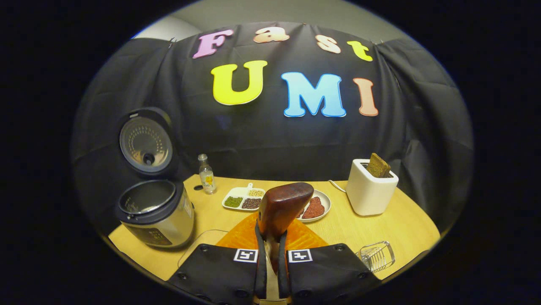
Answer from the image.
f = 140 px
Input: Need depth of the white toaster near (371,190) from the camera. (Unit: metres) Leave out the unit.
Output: 0.31
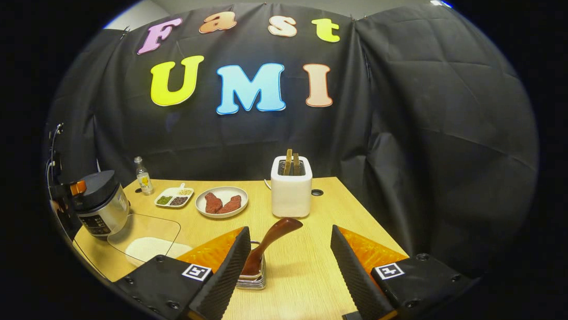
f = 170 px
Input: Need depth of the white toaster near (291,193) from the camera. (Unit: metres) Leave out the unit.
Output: 0.46
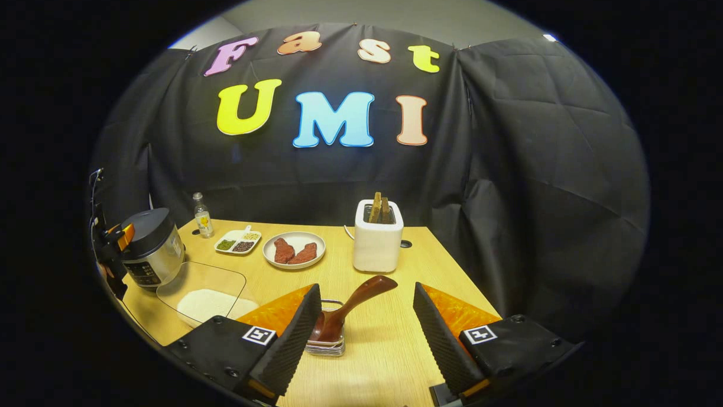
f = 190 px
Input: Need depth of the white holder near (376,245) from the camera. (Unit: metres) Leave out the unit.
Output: 0.45
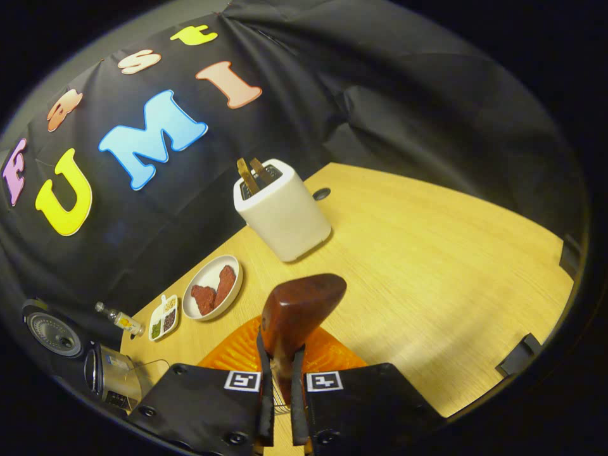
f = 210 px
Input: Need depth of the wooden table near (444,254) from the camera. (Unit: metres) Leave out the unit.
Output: 0.24
